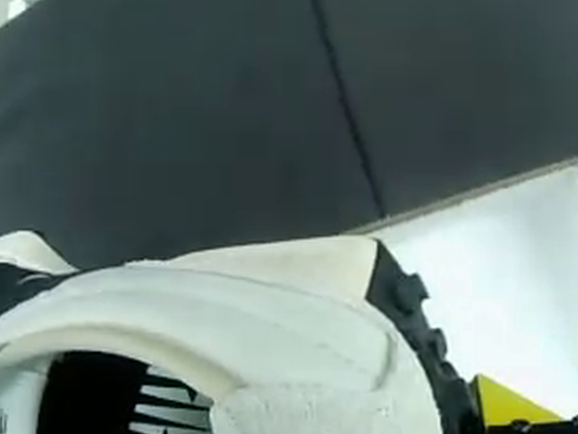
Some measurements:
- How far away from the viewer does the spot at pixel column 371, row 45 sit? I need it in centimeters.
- 36.8 cm
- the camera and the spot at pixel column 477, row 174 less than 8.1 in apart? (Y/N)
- N
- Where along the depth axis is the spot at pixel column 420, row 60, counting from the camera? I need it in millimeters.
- 360 mm
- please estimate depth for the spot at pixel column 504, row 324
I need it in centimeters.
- 24.5 cm
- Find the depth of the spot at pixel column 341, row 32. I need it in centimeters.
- 37.3 cm
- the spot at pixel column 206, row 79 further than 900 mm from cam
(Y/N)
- N
